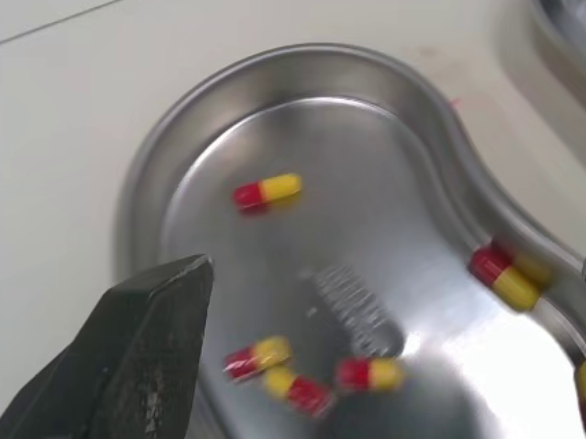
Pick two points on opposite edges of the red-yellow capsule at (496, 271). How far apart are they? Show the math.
Actual span ≈ 2.2 cm
Endpoints: (476, 251), (531, 306)
Span in the image = √((531 − 476)² + (306 − 251)²) = 78 px
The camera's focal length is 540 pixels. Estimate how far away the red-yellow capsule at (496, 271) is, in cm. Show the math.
Depth = focal length × actual span / span in the image = 540 × 2.2 / 78 = 15.2 cm
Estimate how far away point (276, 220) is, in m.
0.178
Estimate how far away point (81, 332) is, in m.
0.068
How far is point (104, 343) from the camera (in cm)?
6.5
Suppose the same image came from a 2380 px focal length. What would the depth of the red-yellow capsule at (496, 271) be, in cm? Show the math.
Depth = focal length × actual span / span in the image = 2380 × 2.2 / 78 = 67.1 cm
